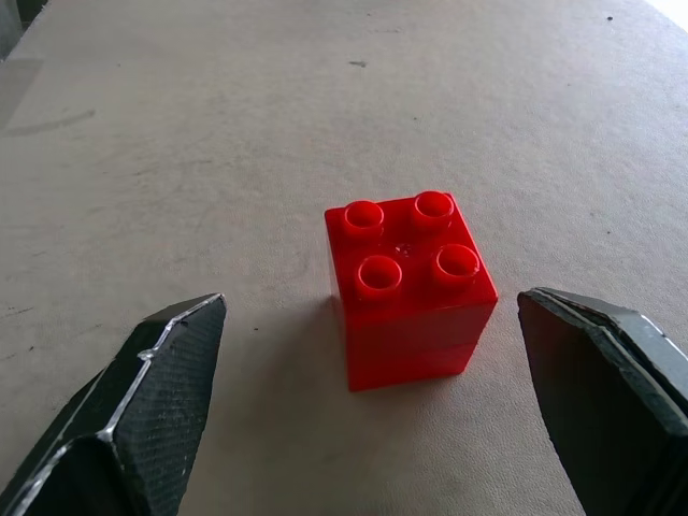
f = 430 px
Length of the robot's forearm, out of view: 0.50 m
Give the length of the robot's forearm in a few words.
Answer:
0.50 m
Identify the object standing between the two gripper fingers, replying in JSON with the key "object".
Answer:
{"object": "toy building brick"}
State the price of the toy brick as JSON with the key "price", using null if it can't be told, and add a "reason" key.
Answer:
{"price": null, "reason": "The price can't be told from the photo."}
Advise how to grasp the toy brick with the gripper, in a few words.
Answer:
Close gently on its opposite flat sides.
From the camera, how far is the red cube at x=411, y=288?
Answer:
Approximately 86 millimetres.
